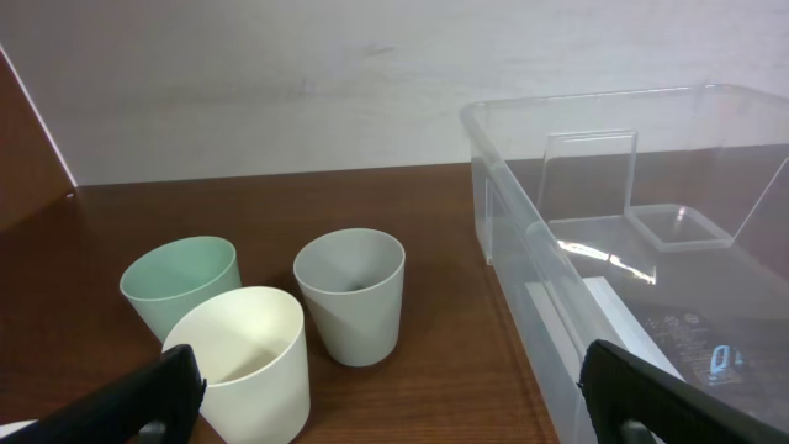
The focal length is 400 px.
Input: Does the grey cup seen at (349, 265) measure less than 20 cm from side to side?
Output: yes
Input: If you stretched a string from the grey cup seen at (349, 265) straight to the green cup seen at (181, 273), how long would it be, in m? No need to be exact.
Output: Close to 0.14 m.
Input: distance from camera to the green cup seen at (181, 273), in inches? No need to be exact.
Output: Maybe 13 in.
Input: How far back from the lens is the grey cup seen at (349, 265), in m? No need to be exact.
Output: Its depth is about 0.32 m.
